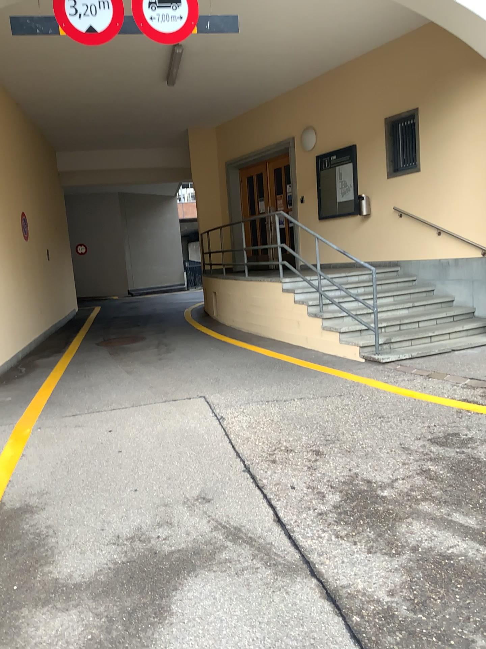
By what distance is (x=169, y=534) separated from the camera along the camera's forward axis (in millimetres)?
2928

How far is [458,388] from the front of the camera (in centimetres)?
497

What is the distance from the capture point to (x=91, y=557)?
9.12 feet

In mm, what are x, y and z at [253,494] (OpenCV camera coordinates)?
(69, 1083, 3299)

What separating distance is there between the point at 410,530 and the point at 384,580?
0.44m

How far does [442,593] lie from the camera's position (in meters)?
2.31

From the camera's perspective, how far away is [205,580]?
8.29 feet

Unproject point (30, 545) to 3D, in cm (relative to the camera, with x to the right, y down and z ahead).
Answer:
(-115, 124, 294)

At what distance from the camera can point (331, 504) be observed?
3.10 metres

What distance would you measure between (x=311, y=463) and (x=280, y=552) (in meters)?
1.02

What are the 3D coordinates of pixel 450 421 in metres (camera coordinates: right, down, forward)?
(1.66, 0.82, 4.28)

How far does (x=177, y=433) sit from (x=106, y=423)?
2.41 feet

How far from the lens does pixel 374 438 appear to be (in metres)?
4.02

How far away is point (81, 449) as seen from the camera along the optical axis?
13.8 feet

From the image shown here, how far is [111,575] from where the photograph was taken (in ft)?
8.61
